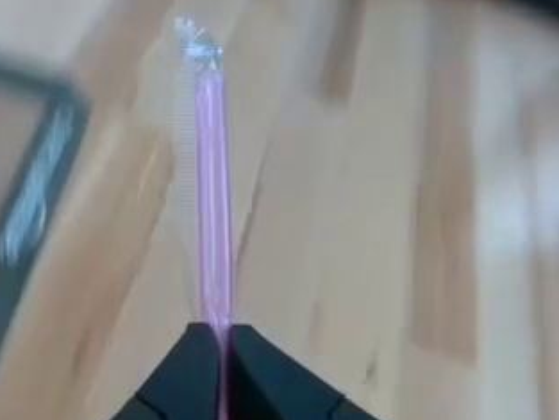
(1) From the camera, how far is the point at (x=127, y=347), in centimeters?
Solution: 24.5 cm
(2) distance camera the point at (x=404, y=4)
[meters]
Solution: 0.499 m
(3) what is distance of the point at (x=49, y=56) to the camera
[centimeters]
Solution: 32.8 cm
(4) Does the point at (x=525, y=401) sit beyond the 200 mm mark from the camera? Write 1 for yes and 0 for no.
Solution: 1
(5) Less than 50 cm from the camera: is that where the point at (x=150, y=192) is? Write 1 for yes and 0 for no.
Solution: 1
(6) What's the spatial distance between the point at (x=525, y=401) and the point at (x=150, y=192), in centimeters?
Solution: 21.9 cm
